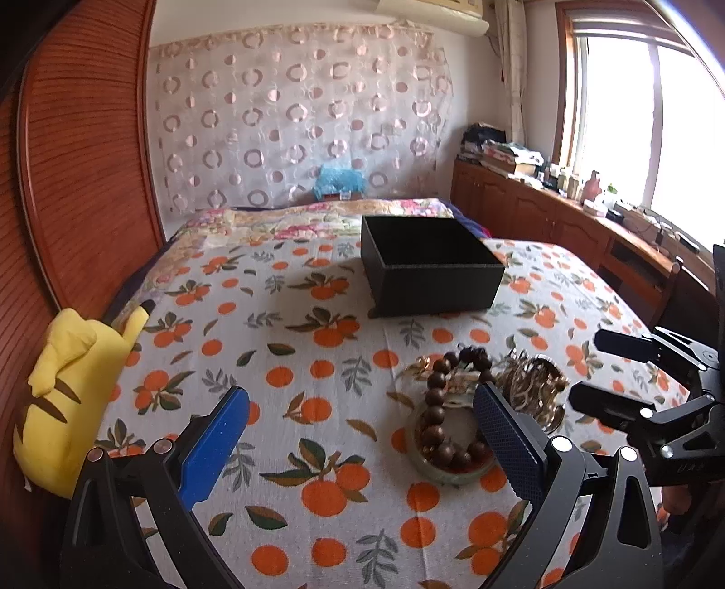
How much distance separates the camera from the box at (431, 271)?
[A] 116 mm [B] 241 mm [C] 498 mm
[B] 241 mm
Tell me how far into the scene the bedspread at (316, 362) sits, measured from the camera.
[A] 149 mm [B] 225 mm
[B] 225 mm
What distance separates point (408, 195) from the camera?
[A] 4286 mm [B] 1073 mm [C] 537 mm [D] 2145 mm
[D] 2145 mm
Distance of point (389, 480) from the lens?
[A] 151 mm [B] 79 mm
[A] 151 mm
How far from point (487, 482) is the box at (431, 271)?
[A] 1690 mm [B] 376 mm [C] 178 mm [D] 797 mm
[C] 178 mm
